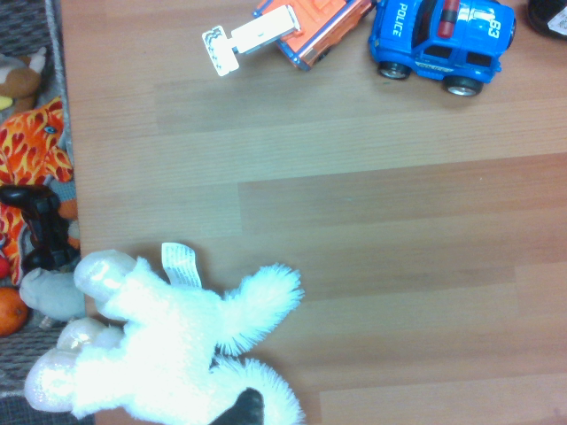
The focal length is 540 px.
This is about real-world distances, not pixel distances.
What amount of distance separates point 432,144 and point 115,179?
252 mm

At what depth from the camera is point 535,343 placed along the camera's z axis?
0.430 m

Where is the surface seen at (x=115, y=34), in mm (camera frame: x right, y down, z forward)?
(-133, -135, 426)

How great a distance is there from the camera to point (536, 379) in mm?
431

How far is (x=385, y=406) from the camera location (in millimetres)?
432

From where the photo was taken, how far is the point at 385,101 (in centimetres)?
42.7

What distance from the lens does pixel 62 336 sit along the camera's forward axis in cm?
40.1

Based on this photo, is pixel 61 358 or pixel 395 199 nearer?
pixel 61 358

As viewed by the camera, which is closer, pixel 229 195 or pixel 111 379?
pixel 111 379

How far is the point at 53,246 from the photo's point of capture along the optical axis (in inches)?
34.09

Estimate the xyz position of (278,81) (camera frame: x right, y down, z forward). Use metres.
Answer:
(-0.005, -0.099, 0.425)

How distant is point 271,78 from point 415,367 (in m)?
0.258

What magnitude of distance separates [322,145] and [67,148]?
0.568 m

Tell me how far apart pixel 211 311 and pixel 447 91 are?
249 mm

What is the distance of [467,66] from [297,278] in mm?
201

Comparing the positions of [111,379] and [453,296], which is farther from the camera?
[453,296]

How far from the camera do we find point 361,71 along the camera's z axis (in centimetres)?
42.7

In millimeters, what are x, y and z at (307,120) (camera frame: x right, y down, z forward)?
(18, -68, 426)

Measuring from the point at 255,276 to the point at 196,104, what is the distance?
143 mm

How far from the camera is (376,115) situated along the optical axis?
427 mm

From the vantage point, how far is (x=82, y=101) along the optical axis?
425mm
